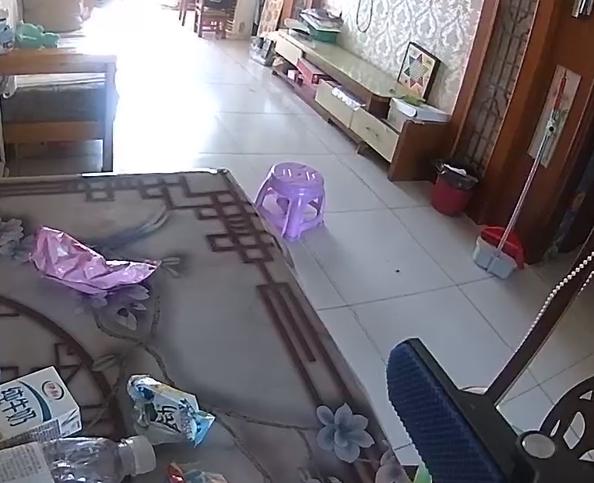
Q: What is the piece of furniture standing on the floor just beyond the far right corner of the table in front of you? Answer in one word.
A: Stool
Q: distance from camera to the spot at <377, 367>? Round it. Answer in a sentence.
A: Looking through the camera, the spot at <377, 367> is about 1.5 m away.
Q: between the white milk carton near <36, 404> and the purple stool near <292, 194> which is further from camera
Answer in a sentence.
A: Looking at the white milk carton near <36, 404> and the purple stool near <292, 194>, the one further back is the purple stool.
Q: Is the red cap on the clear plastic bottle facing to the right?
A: The bottle's cap does face right, but it is white, not red.
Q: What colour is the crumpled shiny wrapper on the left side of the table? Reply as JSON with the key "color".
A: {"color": "pink"}
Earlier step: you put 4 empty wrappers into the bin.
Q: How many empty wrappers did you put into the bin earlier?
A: You put 4 empty wrappers into the bin.
